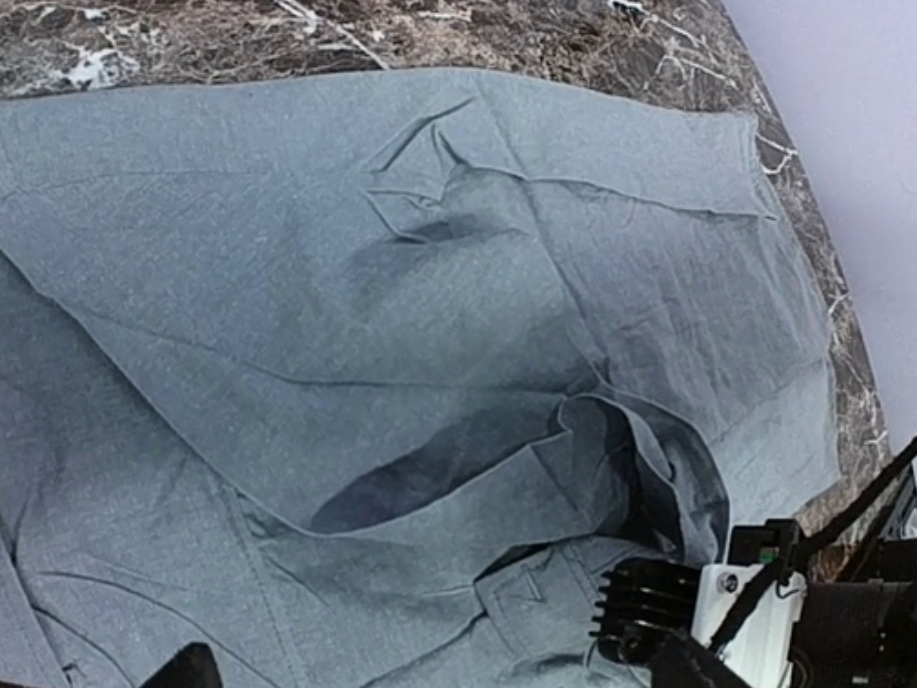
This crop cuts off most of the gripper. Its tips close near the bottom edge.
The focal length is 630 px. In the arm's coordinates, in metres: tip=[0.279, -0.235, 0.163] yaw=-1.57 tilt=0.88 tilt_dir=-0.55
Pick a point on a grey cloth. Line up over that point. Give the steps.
Grey cloth: at (313, 377)
Where the gripper would land: (229, 593)
Offset right in the picture ≈ 0.029 m
Offset up in the picture ≈ 0.083 m
Picture right, in the arm's axes = (cos(yaw), sin(yaw)) = (cos(-1.57), sin(-1.57)) = (0.001, -1.000)
Picture up, in the arm's axes = (-sin(yaw), cos(yaw)) = (1.000, 0.001)
Move = offset right × picture right + offset up × picture up = 0.029 × (0.001, -1.000) + 0.083 × (1.000, 0.001) = (0.083, -0.029) m
Target = tip + move = (0.279, -0.235) + (0.083, -0.029) = (0.362, -0.264) m
Distance to move = √(0.083² + (-0.029)²) = 0.088 m
Lined up to begin with (within 0.02 m)? 0.088 ≥ 0.02, so no
